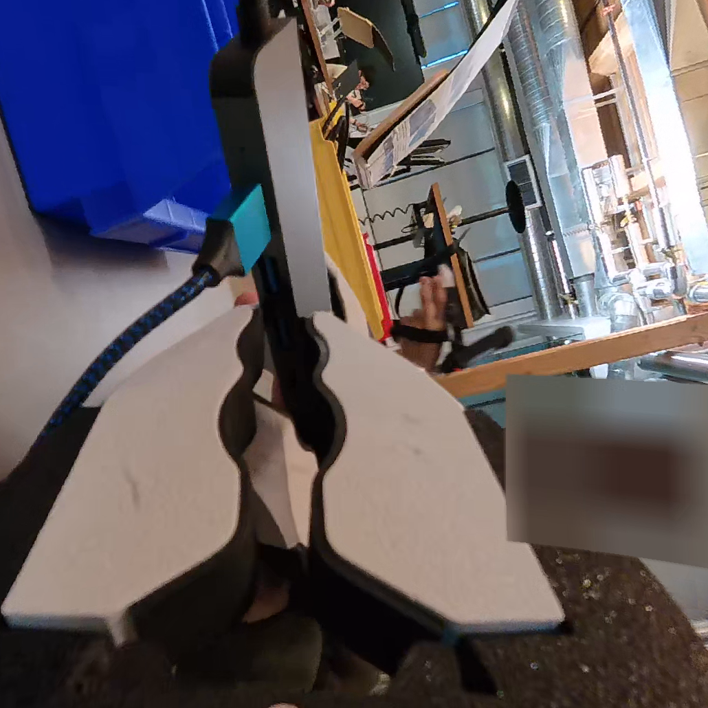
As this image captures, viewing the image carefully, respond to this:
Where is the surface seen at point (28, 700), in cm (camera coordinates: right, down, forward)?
(-3.3, 3.5, 5.1)

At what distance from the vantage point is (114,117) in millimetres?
215

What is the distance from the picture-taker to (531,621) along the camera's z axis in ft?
0.214

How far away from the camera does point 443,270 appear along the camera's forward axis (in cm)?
282.1

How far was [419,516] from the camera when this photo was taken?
0.076 metres

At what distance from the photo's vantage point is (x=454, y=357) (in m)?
2.425

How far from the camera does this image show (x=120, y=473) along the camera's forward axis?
0.077 m

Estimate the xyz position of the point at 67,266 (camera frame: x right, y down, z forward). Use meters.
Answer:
(-0.136, -0.041, 0.245)

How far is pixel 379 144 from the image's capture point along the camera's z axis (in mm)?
1119

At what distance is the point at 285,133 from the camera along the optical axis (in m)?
0.112
